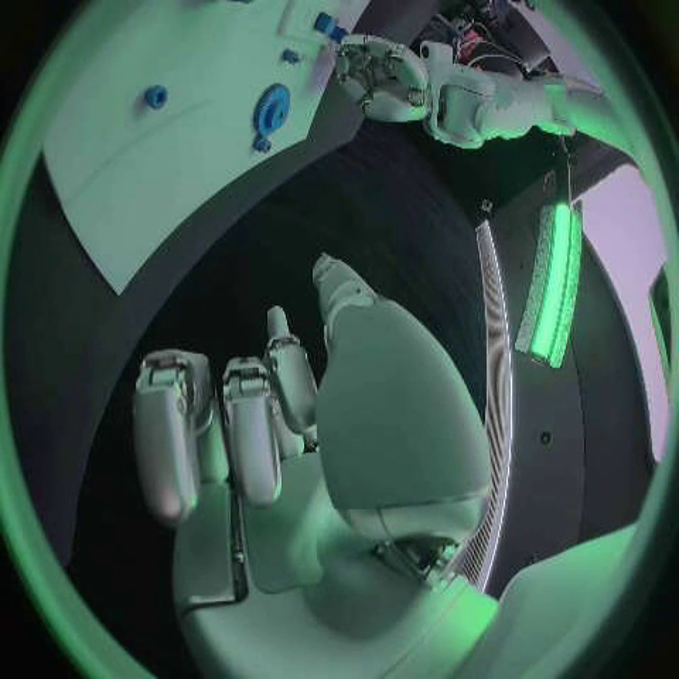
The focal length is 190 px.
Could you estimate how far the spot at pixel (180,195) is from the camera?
About 5.6 inches.
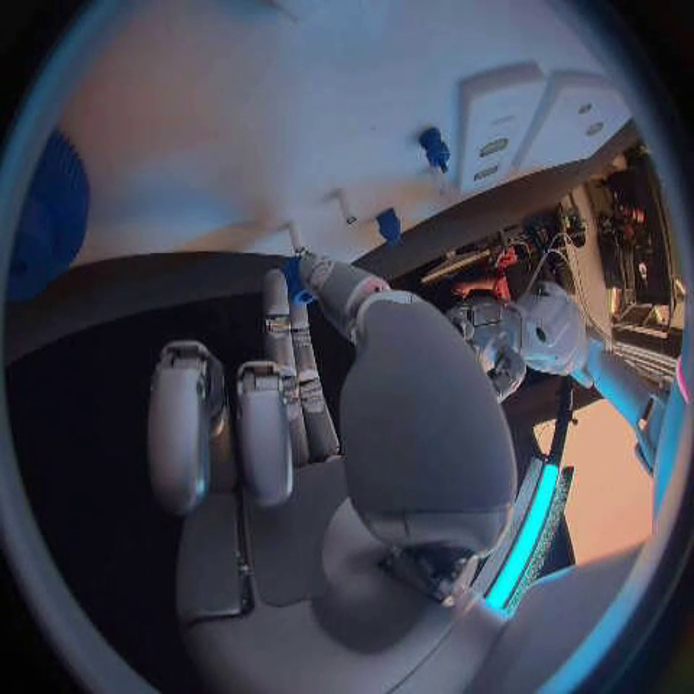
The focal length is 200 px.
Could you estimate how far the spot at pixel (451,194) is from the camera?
About 6.3 inches.
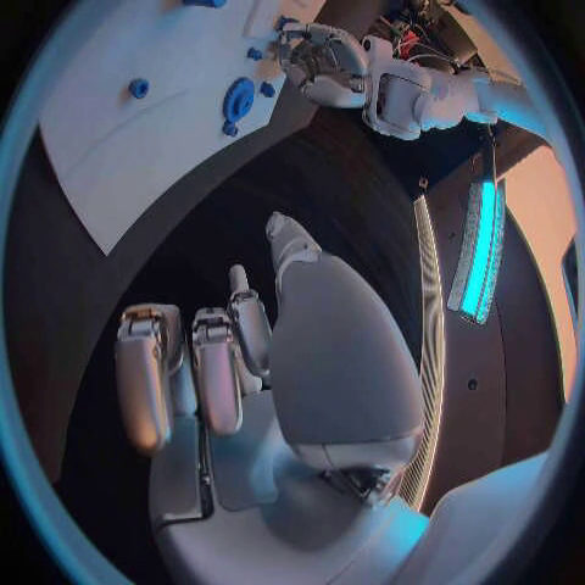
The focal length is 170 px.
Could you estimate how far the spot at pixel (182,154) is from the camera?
About 6.5 inches.
